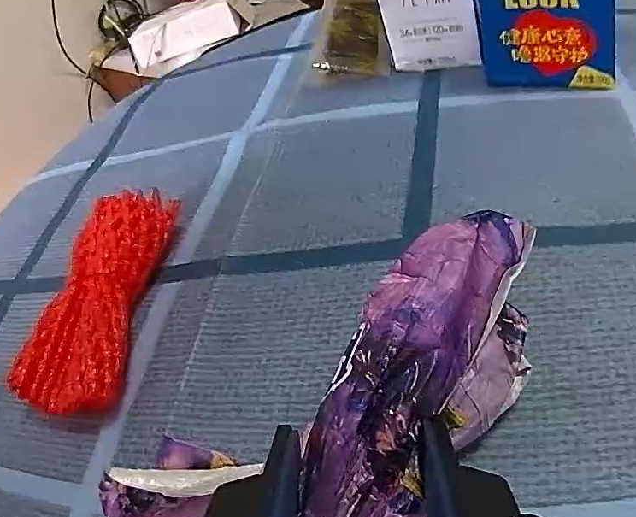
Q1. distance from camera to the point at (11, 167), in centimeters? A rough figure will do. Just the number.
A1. 127

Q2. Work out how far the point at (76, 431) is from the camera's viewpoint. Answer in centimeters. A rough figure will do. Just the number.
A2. 18

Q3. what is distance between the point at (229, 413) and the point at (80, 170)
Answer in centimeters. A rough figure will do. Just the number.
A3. 23

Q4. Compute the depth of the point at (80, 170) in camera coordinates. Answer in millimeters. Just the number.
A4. 326

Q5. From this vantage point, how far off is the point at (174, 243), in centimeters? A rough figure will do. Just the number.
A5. 24

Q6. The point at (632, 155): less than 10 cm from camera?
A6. no

